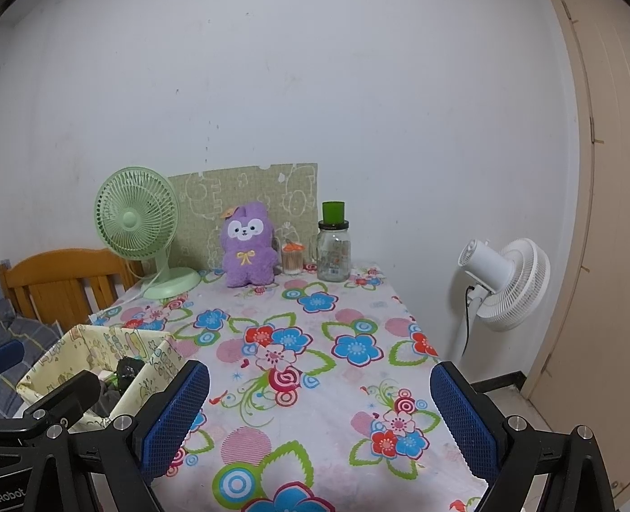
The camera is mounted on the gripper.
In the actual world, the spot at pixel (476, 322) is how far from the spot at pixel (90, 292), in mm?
1449

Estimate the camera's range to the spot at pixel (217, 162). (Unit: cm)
70

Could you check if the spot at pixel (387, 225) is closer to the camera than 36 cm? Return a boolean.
False

